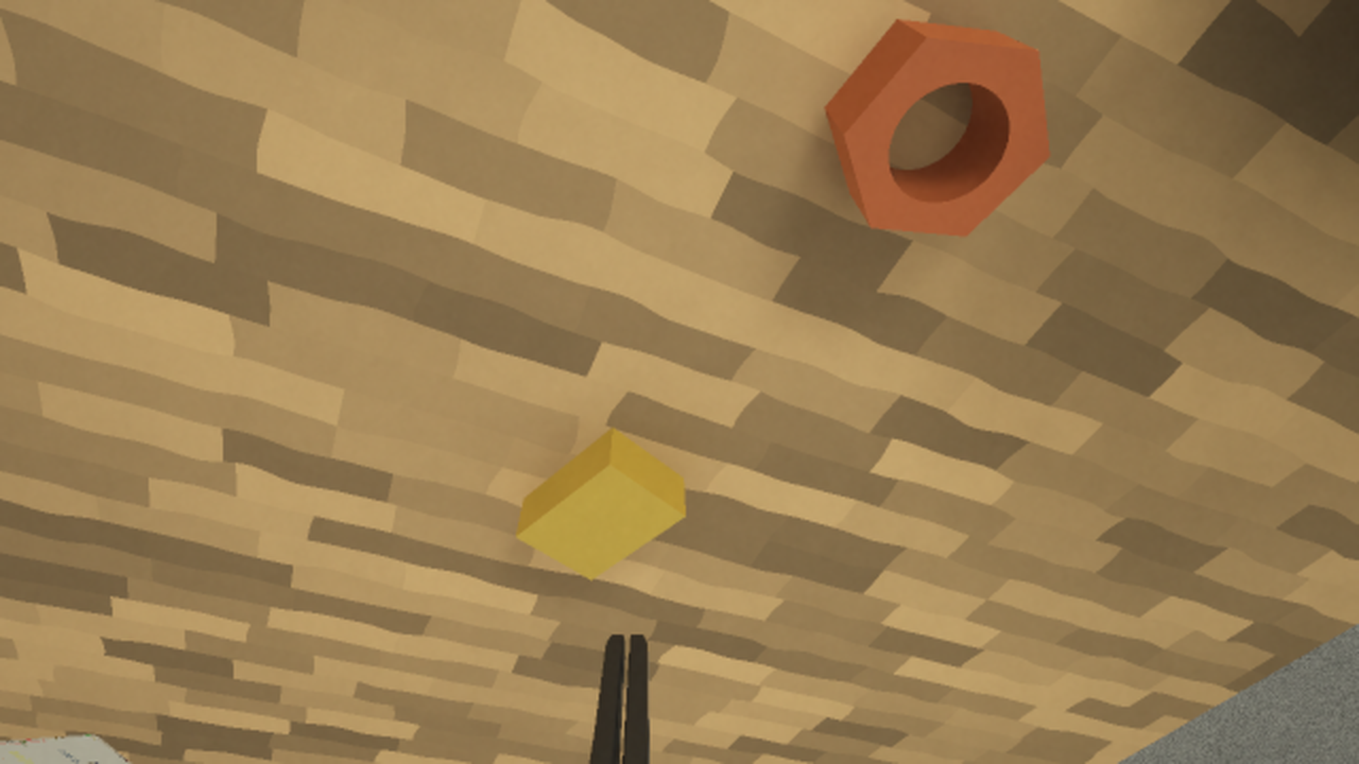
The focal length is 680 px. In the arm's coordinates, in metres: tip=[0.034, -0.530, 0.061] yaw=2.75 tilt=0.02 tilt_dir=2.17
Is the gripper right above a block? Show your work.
Block: at (601, 506)
Going straight down, the gripper lands at: (637, 374)
Gap right in the image: about -0.011 m
Gap up in the image: about -0.031 m
Image right, in the arm's axes = (cos(yaw), sin(yaw)) = (cos(2.75), sin(2.75)) = (-0.924, 0.382)
Image up, in the arm's axes = (-sin(yaw), cos(yaw)) = (-0.382, -0.924)
Move = gap right * image right + gap up * image up = -0.011 * (-0.924, 0.382) + (-0.031) * (-0.382, -0.924) = (0.022, 0.024) m
Target = tip + move = (0.034, -0.530) + (0.022, 0.024) = (0.056, -0.506) m
Distance to move = sqrt(0.022^2 + 0.024^2) = 0.033 m
Lined up (within 0.02 m)? 0.033 >= 0.02, so no
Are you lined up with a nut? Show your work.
Nut: at (982, 149)
Going straight down, the gripper lands at: (637, 374)
Gap right in the image: about 0.067 m
Gap up in the image: about 0.056 m
Image right, in the arm's axes = (cos(yaw), sin(yaw)) = (cos(2.75), sin(2.75)) = (-0.924, 0.382)
Image up, in the arm's axes = (-sin(yaw), cos(yaw)) = (-0.382, -0.924)
Move = gap right * image right + gap up * image up = 0.067 * (-0.924, 0.382) + 0.056 * (-0.382, -0.924) = (-0.083, -0.026) m
Target = tip + move = (0.034, -0.530) + (-0.083, -0.026) = (-0.049, -0.556) m
Distance to move = sqrt((-0.083)^2 + (-0.026)^2) = 0.087 m
Lined up (within 0.02 m)? 0.087 >= 0.02, so no
